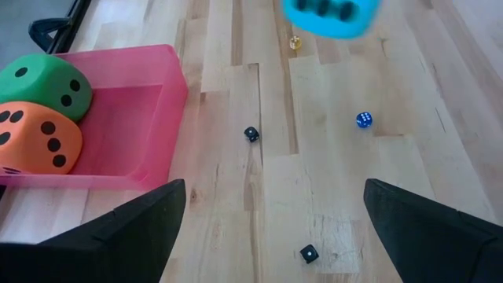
Input: Is the green die left or right of the robot hand?
Output: left
Input: How far ahead, along the approach direction, is the green die from the gripper fingers in metres?
Output: 0.235 meters
Input: What's the forward offset of the pink tray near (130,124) from the fingertips along the tool axis in metres?
Output: 0.256 meters
Input: How far do I need to slide sideways to line up with the pink tray in metres?
Output: 0.189 meters to the left
